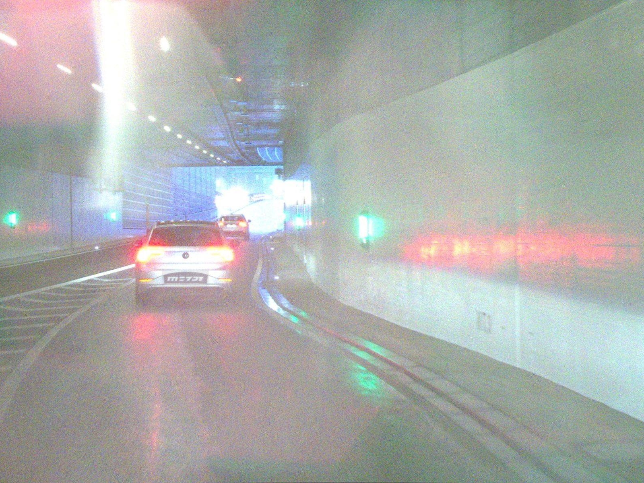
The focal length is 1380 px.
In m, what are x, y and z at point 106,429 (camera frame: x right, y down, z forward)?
(-1.56, 1.35, 9.99)

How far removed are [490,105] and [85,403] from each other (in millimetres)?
5433

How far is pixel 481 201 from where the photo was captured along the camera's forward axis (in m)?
14.7

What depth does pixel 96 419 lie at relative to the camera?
10.3 m

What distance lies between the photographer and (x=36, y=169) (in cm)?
4769

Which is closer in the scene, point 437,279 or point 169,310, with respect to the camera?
point 437,279

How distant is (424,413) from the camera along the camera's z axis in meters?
10.9

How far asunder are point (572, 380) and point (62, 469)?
16.1 ft

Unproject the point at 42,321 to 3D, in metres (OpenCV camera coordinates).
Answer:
(-4.13, 1.17, 20.40)

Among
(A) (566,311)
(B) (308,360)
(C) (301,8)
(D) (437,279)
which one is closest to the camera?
(A) (566,311)

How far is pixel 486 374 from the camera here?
13.4m

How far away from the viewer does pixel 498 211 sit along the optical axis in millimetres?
14180

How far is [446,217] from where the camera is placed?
54.2 feet

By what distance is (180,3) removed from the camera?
2196 cm

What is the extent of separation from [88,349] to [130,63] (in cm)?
1643

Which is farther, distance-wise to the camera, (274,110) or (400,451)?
(274,110)

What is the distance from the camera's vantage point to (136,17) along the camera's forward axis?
23.4 metres

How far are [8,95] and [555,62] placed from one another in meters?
29.7

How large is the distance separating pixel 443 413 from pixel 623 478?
116 inches

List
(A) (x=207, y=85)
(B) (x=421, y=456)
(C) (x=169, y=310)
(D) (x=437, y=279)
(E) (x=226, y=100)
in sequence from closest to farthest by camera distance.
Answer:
(B) (x=421, y=456)
(D) (x=437, y=279)
(C) (x=169, y=310)
(A) (x=207, y=85)
(E) (x=226, y=100)

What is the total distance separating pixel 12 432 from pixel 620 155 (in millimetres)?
4905

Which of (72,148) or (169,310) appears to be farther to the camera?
(72,148)

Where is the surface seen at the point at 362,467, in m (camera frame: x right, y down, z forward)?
(0.25, 1.40, 8.57)
